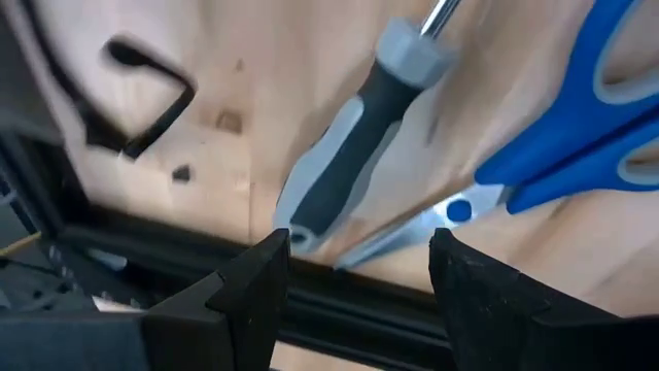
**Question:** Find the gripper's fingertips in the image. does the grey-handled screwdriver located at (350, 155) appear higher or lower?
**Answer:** Higher

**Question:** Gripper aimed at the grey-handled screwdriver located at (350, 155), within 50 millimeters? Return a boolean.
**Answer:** True

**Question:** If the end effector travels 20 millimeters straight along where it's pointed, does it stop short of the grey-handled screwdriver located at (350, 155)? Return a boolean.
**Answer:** False

